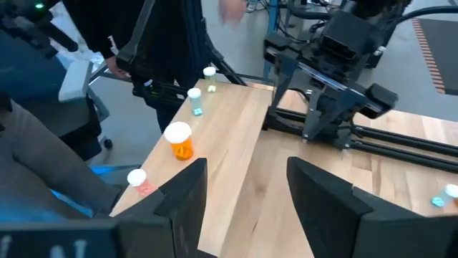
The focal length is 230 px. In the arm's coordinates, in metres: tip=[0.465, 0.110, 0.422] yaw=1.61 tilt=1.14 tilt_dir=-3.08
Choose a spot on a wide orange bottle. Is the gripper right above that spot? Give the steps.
Wide orange bottle: pixel (179, 140)
Spot straight below the gripper: below the picture
Error right in the picture ≈ -0.105 m
Error up in the picture ≈ 0.206 m
Picture right, in the arm's axes = (cos(yaw), sin(yaw)) = (cos(1.61), sin(1.61)) = (-0.039, 0.999)
Picture up, in the arm's axes = (-sin(yaw), cos(yaw)) = (-0.999, -0.039)
Move = error right · picture right + error up · picture up = -0.105 · (-0.039, 0.999) + 0.206 · (-0.999, -0.039) = (-0.202, -0.113) m
Goal = tip + move = (0.465, 0.110) + (-0.202, -0.113) = (0.263, -0.003) m
Distance to move = √((-0.202)² + (-0.113)²) = 0.231 m
Lined up (within 0.02 m)? 0.231 ≥ 0.02, so no
